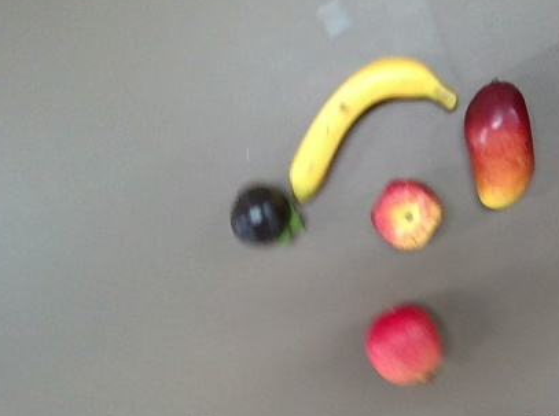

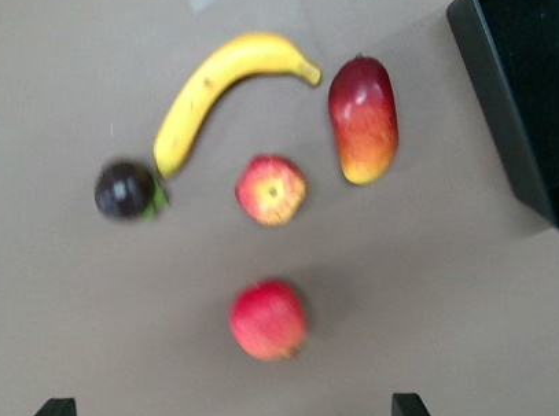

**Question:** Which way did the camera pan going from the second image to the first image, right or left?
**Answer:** left

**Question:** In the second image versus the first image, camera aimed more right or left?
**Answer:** right

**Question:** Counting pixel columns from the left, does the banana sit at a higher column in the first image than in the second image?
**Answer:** yes

